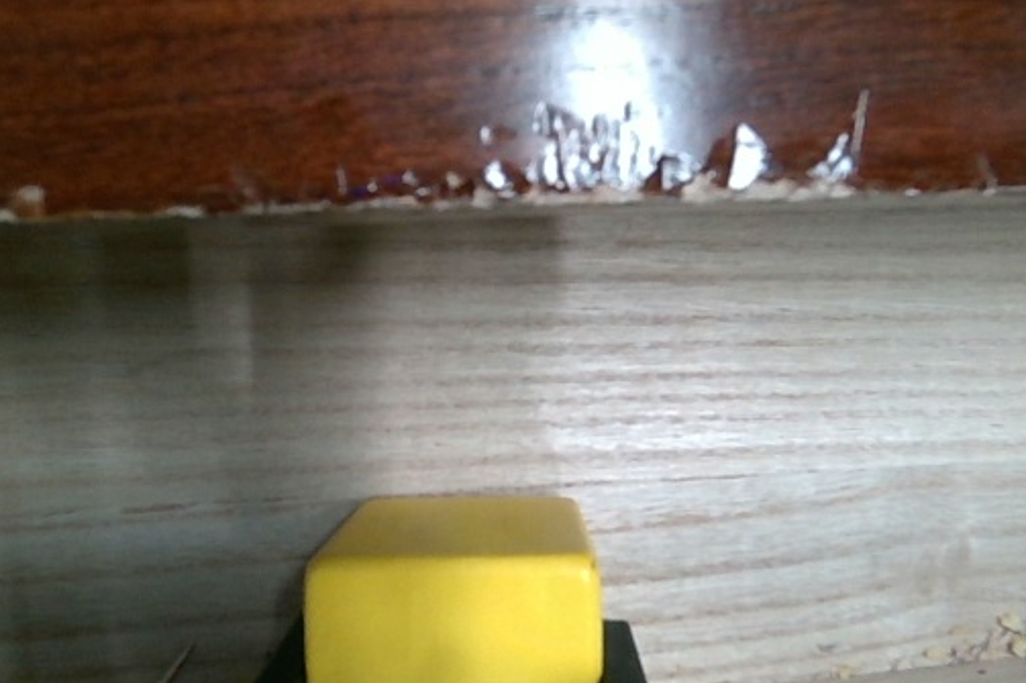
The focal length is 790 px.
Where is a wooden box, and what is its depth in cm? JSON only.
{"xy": [851, 433], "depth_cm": 19.7}
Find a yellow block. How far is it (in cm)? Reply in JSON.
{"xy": [453, 608], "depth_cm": 13.4}
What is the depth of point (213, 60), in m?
0.08
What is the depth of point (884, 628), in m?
0.20
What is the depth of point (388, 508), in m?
0.17
